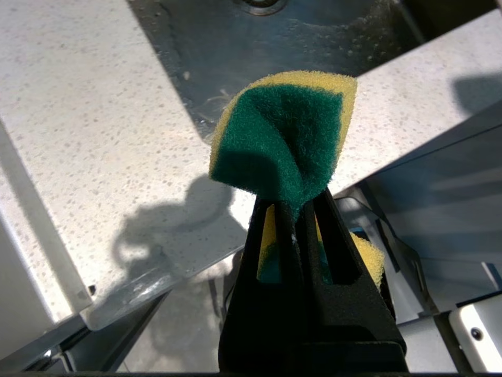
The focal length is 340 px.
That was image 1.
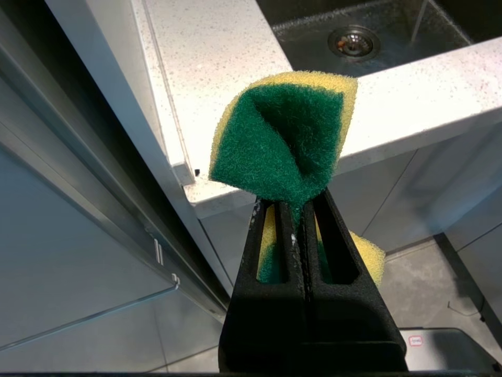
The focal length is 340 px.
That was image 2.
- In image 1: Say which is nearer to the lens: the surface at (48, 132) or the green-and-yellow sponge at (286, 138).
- The green-and-yellow sponge at (286, 138).
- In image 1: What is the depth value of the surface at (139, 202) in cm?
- Approximately 31.5 centimetres.
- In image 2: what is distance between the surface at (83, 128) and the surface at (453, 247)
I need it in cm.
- Approximately 115.8 centimetres.
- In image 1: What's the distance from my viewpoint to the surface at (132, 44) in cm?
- Approximately 34.0 centimetres.
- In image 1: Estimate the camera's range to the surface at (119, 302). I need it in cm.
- Approximately 29.8 centimetres.
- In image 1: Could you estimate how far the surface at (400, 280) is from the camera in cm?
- Approximately 107.9 centimetres.
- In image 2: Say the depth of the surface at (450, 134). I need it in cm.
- Approximately 40.6 centimetres.
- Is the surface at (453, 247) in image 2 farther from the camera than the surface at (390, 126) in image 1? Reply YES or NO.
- YES.
